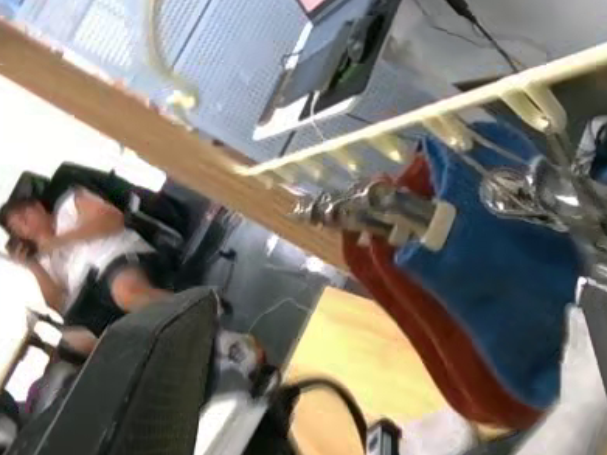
Input: What is the direct line distance between the point at column 350, row 263 and the point at column 112, row 389 (metres)? Just the number.
Output: 0.245
Input: Range to the point at column 350, row 263 (metres)? Just the number.
Output: 0.312
Input: quick q: the point at column 336, row 331 farther from cam than the point at column 463, row 322? Reply YES or NO.
Output: YES.
